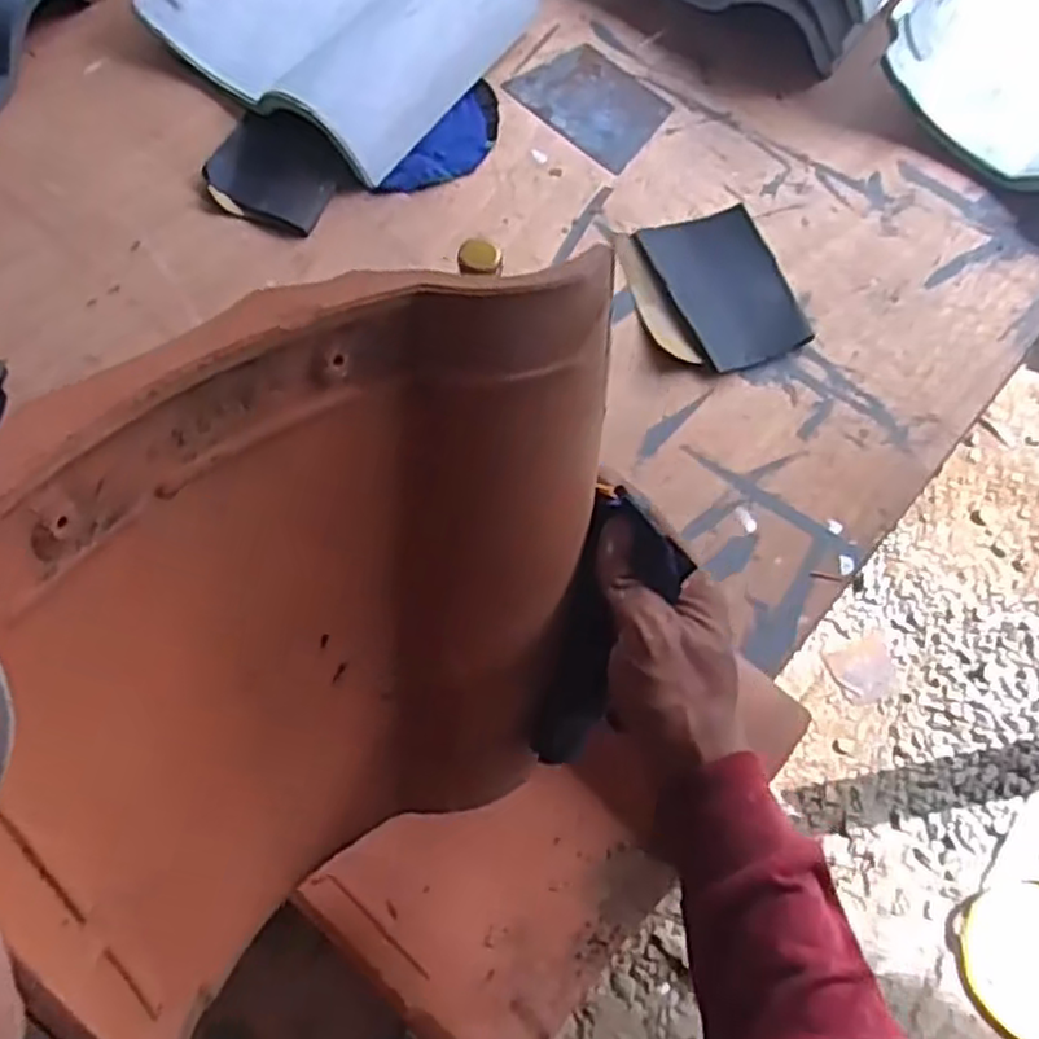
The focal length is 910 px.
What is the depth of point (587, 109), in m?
0.847
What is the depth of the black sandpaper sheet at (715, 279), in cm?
76.0
